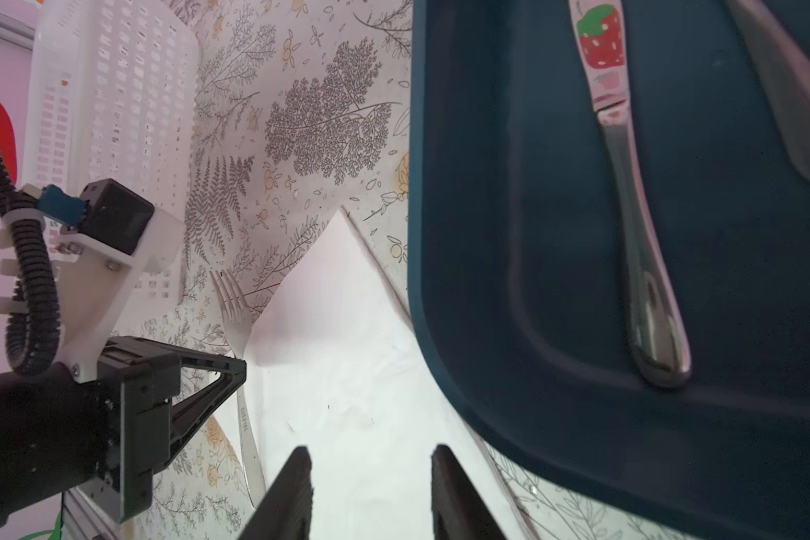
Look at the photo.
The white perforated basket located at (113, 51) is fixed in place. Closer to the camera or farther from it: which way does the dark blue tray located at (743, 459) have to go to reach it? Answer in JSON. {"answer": "farther"}
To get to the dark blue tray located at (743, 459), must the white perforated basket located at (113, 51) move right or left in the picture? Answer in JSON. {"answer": "right"}
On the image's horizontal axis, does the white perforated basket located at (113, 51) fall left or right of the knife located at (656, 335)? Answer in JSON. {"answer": "left"}
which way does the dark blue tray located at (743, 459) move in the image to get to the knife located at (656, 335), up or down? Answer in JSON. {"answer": "up"}
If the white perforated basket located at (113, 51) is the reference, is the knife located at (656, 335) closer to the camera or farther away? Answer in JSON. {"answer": "closer"}
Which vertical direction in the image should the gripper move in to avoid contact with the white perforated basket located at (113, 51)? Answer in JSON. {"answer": "down"}
